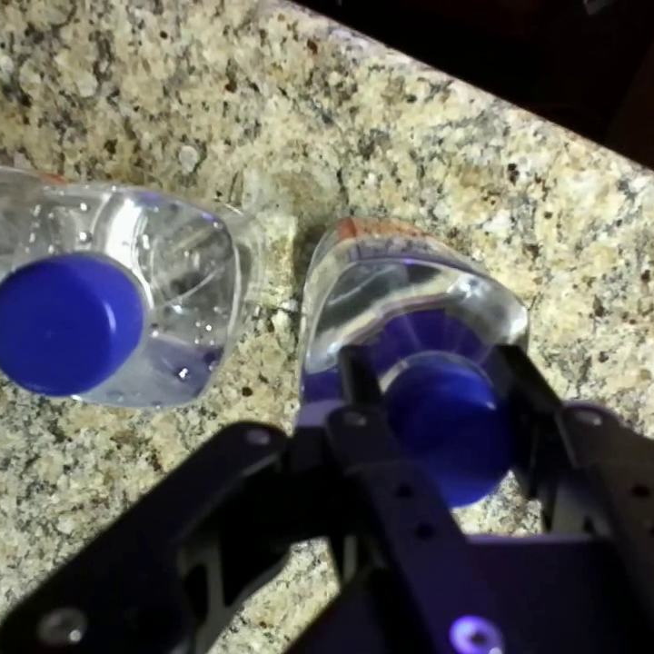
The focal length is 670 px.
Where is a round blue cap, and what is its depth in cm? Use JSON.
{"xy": [447, 423], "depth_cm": 14.8}
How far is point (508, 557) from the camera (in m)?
0.092
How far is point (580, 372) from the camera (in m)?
0.326
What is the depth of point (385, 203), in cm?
31.3
